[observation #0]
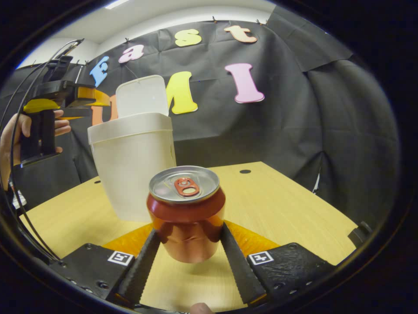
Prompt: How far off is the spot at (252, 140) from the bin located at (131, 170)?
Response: about 623 millimeters

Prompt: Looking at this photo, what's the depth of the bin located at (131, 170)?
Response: about 264 millimeters

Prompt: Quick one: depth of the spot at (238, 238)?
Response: about 99 millimeters

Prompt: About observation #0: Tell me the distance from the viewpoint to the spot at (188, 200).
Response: about 87 millimeters

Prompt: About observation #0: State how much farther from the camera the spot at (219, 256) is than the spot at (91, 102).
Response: about 40 millimeters

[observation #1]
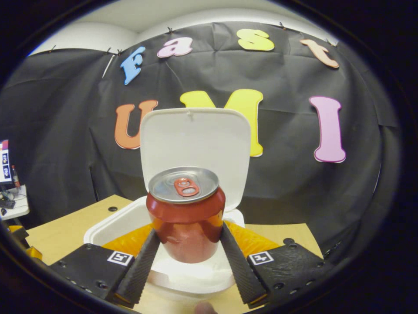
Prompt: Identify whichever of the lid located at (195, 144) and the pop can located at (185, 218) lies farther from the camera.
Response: the lid

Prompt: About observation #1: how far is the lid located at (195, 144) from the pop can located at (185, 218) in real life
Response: about 151 millimeters

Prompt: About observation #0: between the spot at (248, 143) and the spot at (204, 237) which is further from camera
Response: the spot at (248, 143)

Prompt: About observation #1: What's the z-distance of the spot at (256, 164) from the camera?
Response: about 507 millimeters

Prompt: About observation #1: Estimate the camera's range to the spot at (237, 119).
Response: about 198 millimeters

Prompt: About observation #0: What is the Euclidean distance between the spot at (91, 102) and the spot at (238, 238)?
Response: about 272 millimeters

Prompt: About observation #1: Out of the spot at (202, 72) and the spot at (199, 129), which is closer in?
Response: the spot at (199, 129)

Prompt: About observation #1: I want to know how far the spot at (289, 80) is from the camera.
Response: about 434 millimeters

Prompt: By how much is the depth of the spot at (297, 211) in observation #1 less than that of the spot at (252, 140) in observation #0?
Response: 249 millimeters

